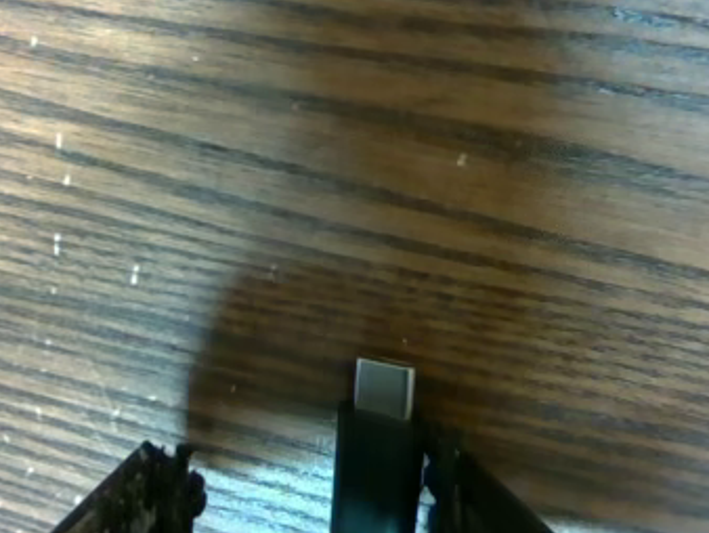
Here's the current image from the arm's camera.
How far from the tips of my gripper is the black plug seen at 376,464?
around 1.0 centimeters
